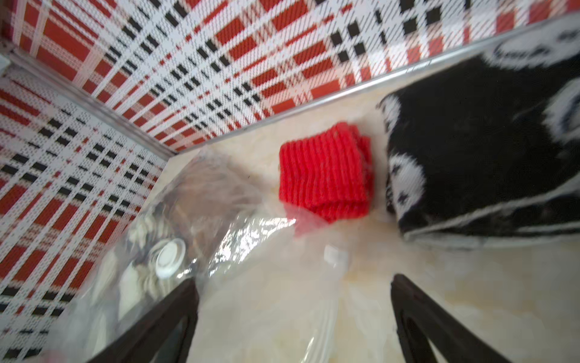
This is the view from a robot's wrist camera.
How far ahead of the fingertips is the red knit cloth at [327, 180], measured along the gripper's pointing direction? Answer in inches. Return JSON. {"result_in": 6.1}
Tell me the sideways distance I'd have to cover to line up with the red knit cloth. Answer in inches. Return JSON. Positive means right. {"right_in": 1.6}
